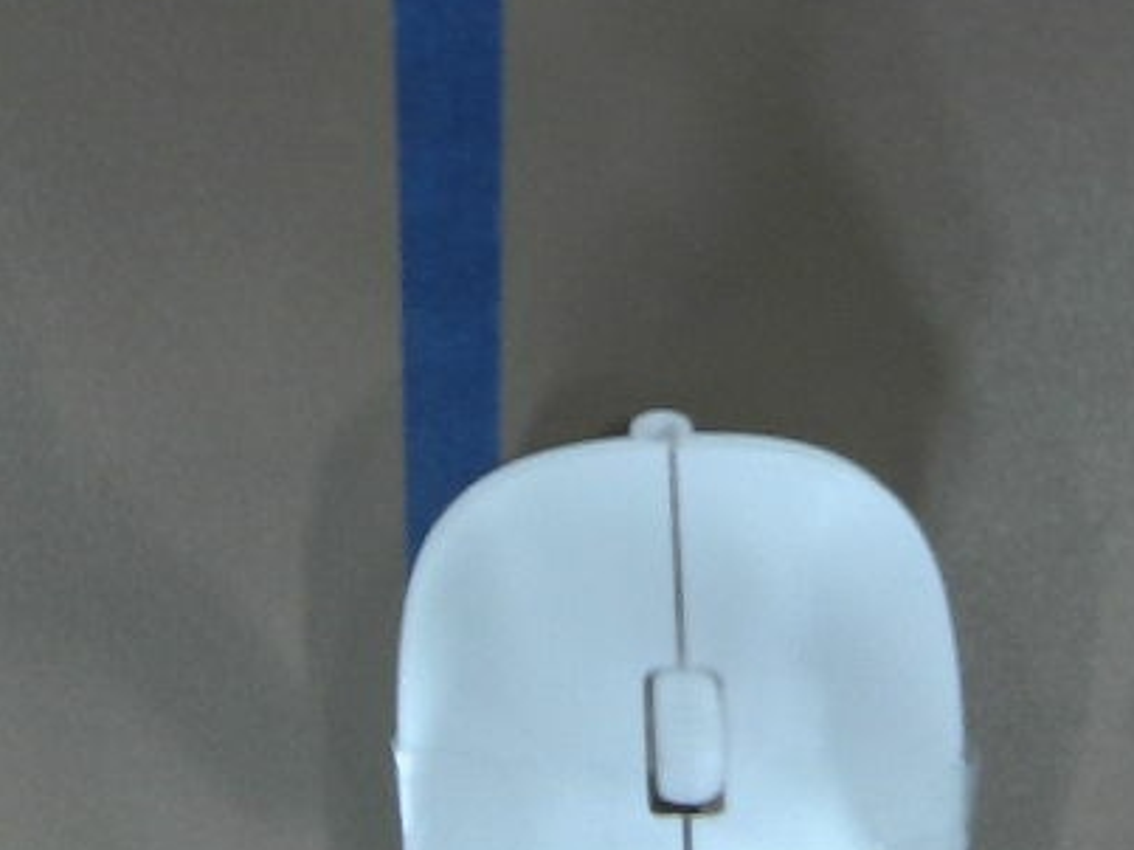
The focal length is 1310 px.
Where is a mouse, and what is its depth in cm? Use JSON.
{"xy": [679, 654], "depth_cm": 12.8}
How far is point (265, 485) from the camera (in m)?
0.136
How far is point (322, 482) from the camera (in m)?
0.137
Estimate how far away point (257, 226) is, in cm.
12.6
